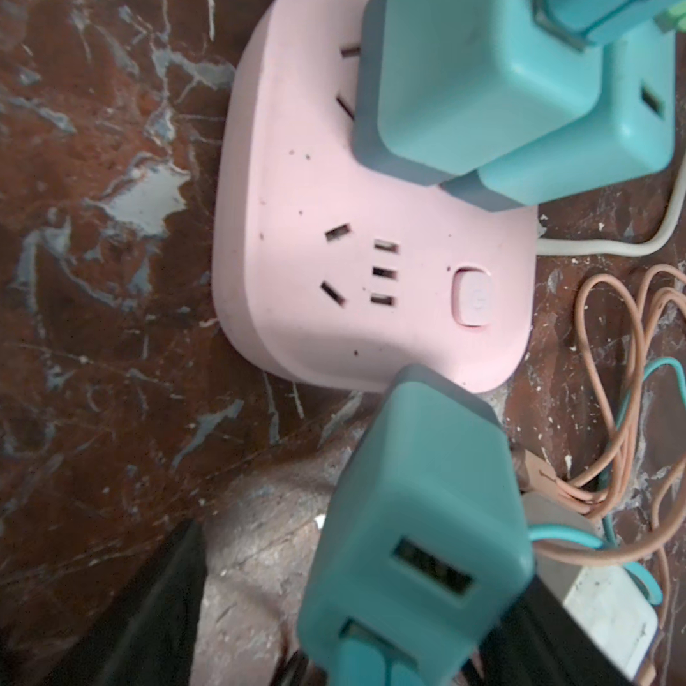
If the power button located at <473, 283> is nudged a bit to the right in the camera view, does the horizontal gap between it and the socket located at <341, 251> shrink?
=> no
If the photo were rotated 180 degrees, which side of the socket would the power button located at <473, 283> be on, left or right?
=> left
